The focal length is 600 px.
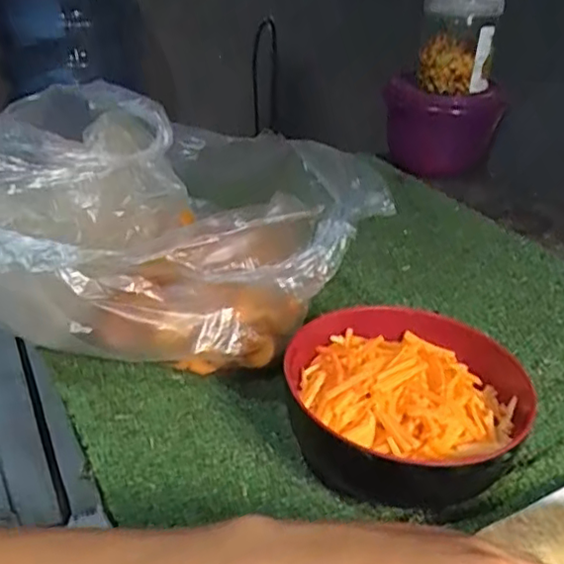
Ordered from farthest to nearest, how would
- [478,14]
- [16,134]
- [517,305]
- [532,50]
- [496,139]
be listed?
[496,139]
[532,50]
[478,14]
[517,305]
[16,134]

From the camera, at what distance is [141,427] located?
1.274 ft

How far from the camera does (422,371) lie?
0.373 meters

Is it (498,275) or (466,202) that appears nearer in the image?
(498,275)

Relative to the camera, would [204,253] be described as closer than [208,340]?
Yes

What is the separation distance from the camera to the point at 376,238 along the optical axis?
634 mm

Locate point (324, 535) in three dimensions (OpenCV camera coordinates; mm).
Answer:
(15, 91, 216)

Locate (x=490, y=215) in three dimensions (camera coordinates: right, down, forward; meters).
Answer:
(0.238, -0.076, 0.689)

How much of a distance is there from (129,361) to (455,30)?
52.9 cm

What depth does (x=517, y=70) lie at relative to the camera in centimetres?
142.2

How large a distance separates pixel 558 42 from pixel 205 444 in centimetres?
138.9

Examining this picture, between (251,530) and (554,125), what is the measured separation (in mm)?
1544

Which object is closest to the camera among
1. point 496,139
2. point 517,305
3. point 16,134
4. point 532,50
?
point 16,134

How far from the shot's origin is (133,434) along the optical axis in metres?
0.383

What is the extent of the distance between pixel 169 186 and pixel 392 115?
426 millimetres

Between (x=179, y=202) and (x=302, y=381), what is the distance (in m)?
0.168

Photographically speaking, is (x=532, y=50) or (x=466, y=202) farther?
(x=532, y=50)

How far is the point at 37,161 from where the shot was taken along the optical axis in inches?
13.32

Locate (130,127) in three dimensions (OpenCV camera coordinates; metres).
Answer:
(-0.104, -0.106, 0.415)

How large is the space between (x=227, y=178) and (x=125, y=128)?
0.081 meters

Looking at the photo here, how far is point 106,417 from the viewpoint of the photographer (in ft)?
1.310

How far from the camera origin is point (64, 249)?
1.033 feet

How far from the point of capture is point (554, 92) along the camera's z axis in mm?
1471
